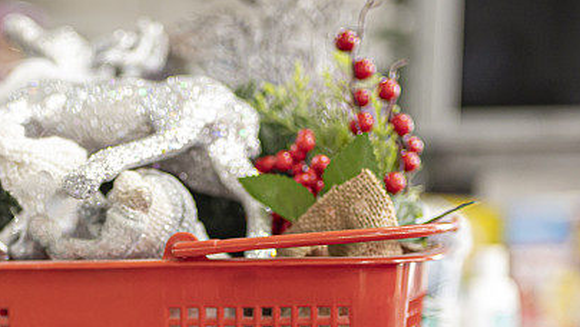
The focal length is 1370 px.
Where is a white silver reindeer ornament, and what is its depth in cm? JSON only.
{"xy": [116, 136], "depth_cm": 94.1}
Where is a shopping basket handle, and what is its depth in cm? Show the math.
Location: (311, 238)
Endpoints: (168, 250), (454, 227)
Size in the image = √((454 - 168)² + (250 - 227)²) = 287 px
Actual size ≈ 17.5 cm
Distance from the camera = focal length × actual size / size in the image = 1370 × 17.5 / 287 = 83.5 cm
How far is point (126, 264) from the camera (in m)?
0.874
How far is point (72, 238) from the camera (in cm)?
90.9
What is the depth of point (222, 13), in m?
1.061
